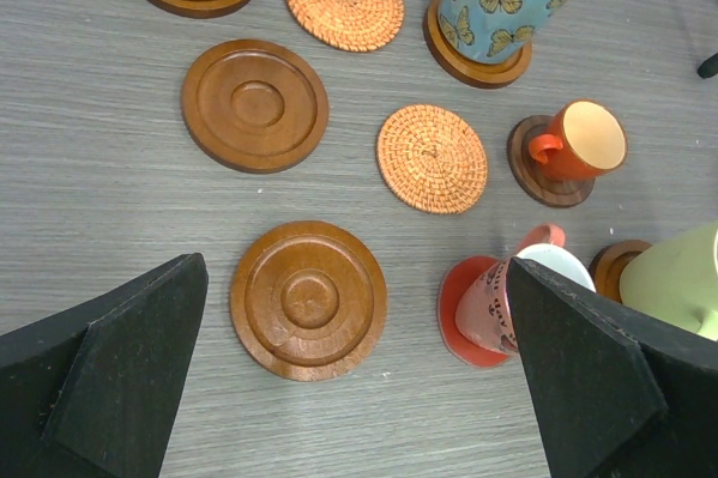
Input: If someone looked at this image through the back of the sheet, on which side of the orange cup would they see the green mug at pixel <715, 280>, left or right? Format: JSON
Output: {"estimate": "left"}
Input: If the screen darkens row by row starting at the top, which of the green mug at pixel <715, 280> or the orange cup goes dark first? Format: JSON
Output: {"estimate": "the orange cup"}
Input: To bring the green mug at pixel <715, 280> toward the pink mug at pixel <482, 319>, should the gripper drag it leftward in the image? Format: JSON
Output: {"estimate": "yes"}
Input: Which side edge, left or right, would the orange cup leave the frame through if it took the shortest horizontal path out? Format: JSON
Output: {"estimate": "right"}
